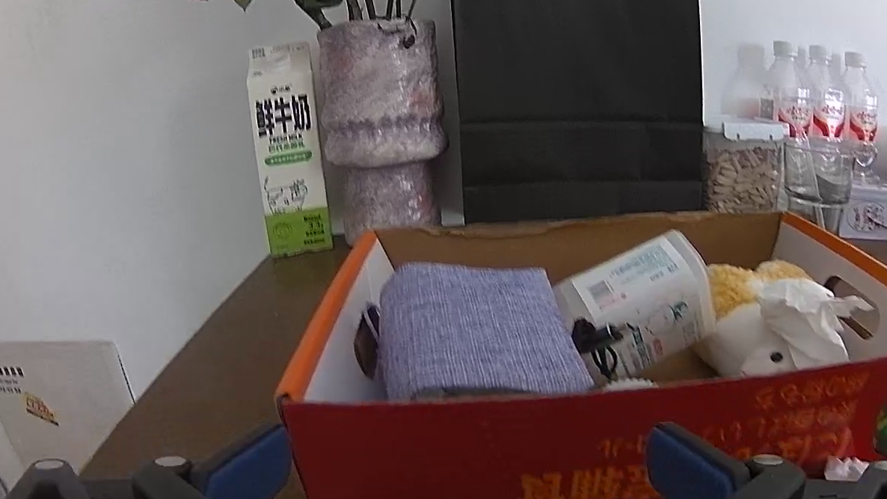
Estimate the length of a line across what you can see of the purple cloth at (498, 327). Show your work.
Physical size ~ 8.3 cm
Edge pixels: (379, 332), (564, 325)
Size in the image = sqrt((564 - 379)**2 + (332 - 325)**2) = 185 px
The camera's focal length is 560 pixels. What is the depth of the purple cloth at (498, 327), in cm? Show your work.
Depth = focal length * physical size / size in the image = 560 * 8.3 / 185 = 25.1 cm
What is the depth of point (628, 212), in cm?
56.8
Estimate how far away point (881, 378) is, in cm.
19.1
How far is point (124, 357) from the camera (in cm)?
77.5
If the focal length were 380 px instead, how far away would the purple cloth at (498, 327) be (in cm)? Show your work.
Depth = focal length * physical size / size in the image = 380 * 8.3 / 185 = 17.0 cm
